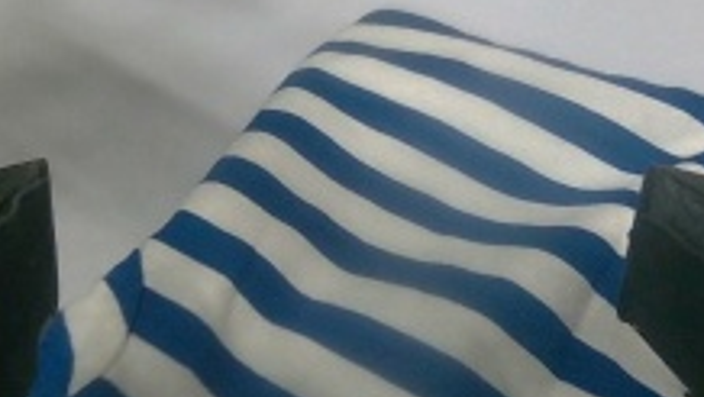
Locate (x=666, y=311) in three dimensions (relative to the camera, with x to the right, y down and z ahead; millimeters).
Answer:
(36, 13, 86)

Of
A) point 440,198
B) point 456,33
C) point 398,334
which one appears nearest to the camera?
point 398,334

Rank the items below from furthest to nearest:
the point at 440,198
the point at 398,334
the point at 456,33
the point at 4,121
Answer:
the point at 4,121, the point at 456,33, the point at 440,198, the point at 398,334

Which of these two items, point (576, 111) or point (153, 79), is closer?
point (576, 111)

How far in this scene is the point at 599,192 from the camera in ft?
0.512

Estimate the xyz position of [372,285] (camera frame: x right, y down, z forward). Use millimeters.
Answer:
(4, 17, 137)

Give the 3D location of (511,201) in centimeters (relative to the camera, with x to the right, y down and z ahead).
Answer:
(3.3, 0.0, 15.4)

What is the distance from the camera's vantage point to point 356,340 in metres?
0.128

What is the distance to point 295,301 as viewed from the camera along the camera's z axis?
13.3cm

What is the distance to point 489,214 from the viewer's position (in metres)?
0.152

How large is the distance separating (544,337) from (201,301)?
6.2 cm

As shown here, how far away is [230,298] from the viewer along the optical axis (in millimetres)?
130

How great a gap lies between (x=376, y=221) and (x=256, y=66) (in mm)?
92

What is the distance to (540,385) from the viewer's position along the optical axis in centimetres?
13.0

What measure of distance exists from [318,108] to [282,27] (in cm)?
7.4

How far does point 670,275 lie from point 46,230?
0.074 meters

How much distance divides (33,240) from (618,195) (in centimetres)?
11.9

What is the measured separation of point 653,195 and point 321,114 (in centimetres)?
9.0

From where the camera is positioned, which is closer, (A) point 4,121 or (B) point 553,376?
(B) point 553,376

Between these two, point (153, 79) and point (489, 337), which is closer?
point (489, 337)

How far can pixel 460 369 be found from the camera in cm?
12.6

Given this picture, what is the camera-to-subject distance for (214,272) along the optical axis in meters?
0.132

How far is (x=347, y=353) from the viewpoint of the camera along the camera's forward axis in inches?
4.97
